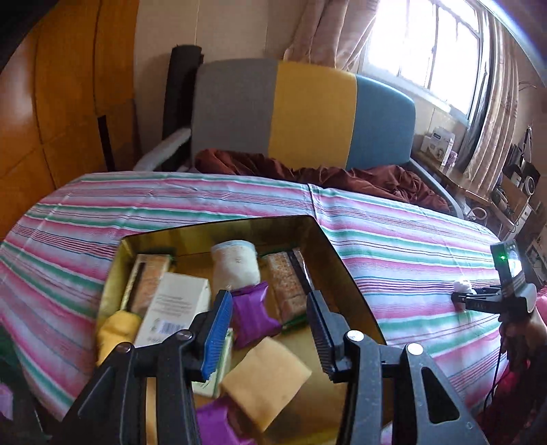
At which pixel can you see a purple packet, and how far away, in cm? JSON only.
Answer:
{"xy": [251, 313], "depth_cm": 19.7}

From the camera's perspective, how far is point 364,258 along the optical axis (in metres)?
0.31

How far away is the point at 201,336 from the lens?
0.07 meters

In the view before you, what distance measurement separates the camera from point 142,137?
1078mm

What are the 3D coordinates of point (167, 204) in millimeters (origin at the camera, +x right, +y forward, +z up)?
(-198, 373, 66)

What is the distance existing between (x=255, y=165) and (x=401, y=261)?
1.407 ft

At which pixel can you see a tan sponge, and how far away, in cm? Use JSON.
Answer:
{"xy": [265, 382], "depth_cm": 14.1}

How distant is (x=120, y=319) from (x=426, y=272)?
1.500 ft

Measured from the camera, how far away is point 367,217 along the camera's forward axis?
0.40 metres

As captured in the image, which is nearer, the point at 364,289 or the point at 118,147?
the point at 364,289

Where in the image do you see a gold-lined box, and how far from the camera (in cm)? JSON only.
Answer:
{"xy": [328, 246], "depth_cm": 25.1}

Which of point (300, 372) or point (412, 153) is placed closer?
point (300, 372)

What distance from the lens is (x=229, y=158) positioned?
54.2 cm

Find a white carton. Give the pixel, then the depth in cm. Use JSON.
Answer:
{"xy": [174, 305], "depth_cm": 17.4}

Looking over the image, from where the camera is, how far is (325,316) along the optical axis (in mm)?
85

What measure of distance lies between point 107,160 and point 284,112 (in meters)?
0.93

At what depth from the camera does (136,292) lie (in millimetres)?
210

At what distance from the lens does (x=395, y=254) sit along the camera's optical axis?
1.076ft

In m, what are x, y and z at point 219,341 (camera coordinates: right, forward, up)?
(-0.022, 0.084, -0.046)

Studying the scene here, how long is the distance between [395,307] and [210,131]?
37.47 inches

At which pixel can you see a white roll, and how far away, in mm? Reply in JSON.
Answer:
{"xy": [234, 265], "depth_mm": 229}

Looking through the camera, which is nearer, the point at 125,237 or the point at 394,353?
the point at 394,353
